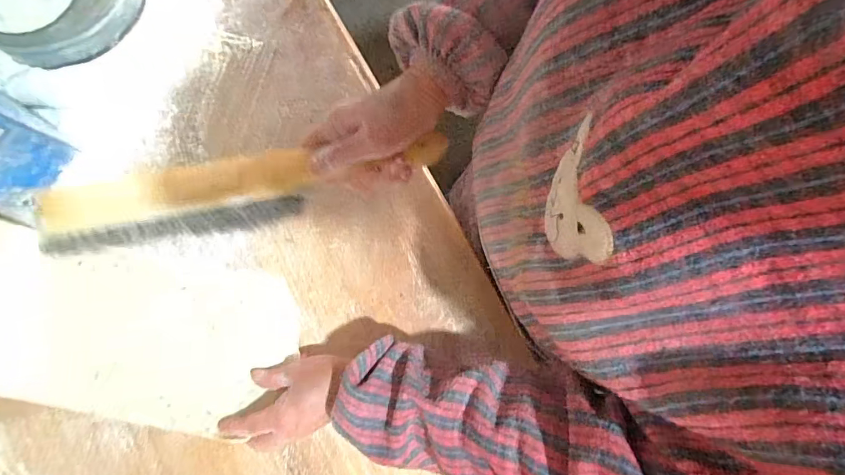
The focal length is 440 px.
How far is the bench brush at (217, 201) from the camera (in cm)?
36.1
